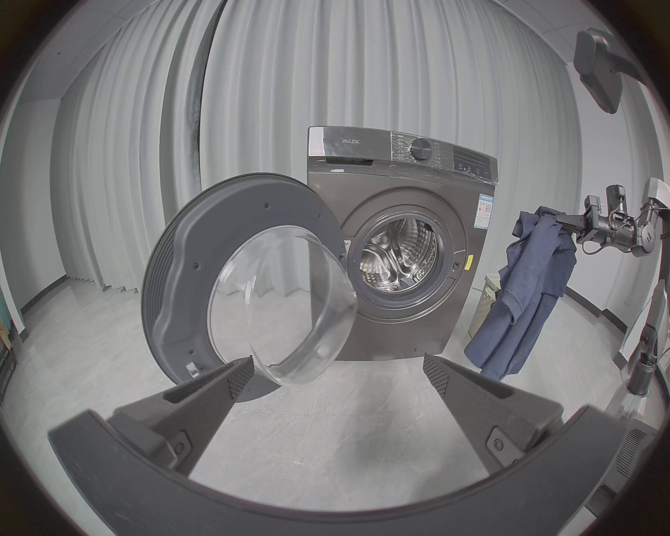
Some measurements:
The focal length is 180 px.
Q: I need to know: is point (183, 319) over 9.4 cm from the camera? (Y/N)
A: Y
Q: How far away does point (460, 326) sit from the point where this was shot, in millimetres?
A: ~913 mm
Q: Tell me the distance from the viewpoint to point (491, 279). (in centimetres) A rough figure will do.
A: ~77 cm
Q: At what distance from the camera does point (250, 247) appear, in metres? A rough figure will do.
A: ~0.24 m
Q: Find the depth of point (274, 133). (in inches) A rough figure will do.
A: ~31 in
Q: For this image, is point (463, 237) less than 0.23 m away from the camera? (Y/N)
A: N
